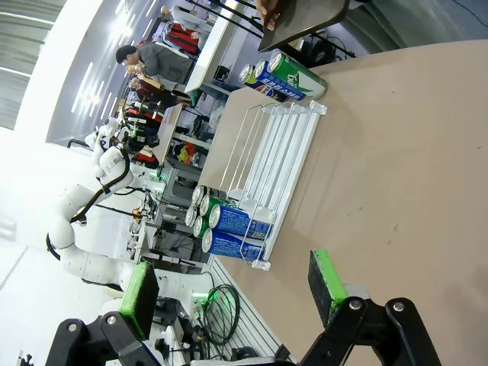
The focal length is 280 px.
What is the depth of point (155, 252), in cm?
305.7
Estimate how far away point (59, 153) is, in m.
3.454
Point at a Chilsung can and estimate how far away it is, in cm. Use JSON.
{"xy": [231, 220], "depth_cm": 55.7}
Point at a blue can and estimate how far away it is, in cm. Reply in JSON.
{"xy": [260, 69], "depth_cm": 60.6}
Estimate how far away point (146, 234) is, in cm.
284.1
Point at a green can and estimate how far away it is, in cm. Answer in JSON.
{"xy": [209, 201], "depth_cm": 62.0}
